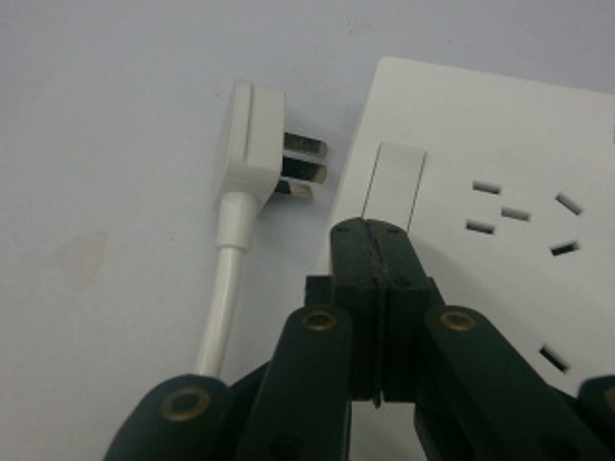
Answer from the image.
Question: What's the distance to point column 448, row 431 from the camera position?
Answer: Somewhere near 63 mm.

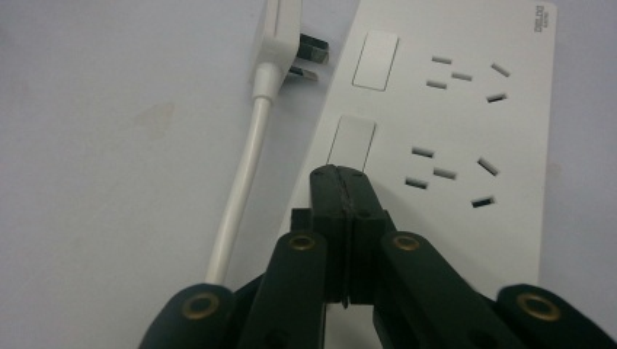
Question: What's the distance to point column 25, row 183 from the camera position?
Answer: Somewhere near 159 mm.

